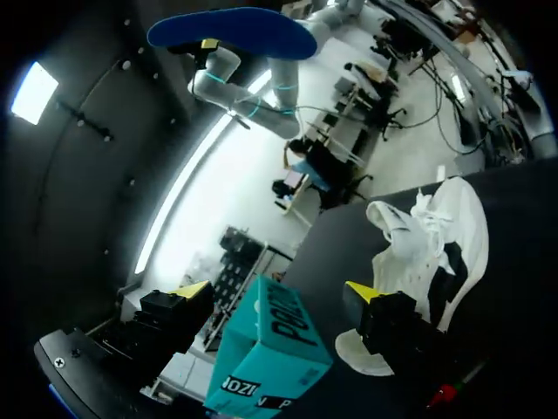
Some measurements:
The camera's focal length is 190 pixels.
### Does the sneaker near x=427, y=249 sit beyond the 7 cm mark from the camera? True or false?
True

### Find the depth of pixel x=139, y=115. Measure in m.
1.790 m or so.

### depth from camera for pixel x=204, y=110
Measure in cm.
289.7 cm or so.

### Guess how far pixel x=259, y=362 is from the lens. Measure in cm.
It's 23.1 cm away.

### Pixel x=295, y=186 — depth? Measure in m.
I'd say 3.013 m.

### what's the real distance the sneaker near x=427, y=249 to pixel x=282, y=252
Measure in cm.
Somewhere around 313.6 cm.

